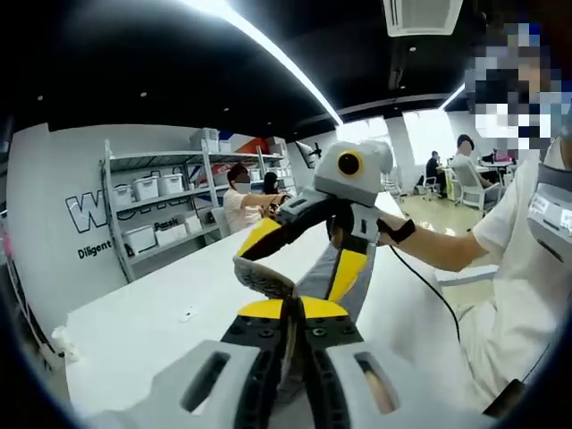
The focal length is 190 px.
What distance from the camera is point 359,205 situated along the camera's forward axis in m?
0.202

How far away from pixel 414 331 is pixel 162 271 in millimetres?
1064

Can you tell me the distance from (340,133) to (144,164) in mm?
5813

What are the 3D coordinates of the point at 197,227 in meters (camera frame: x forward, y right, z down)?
(2.573, -1.352, 0.196)

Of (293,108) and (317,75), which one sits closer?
(317,75)

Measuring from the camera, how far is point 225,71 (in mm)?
2145

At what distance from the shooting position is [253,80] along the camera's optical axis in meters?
2.672

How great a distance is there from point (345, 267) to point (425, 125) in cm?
682.6

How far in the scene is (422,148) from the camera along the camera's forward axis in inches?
186.04

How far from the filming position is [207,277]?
659mm

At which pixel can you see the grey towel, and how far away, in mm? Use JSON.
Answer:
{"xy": [264, 277], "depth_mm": 128}

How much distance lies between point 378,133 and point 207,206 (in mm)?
5512

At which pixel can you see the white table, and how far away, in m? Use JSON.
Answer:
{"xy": [152, 313], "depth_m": 0.408}

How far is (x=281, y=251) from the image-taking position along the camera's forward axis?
2.658 ft

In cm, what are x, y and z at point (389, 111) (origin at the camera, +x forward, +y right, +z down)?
(494.4, 332.8, -342.0)

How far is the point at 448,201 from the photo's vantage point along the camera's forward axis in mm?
3428

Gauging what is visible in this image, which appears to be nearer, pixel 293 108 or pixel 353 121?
pixel 293 108

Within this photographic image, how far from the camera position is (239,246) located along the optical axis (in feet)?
3.373

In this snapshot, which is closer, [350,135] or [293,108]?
[293,108]
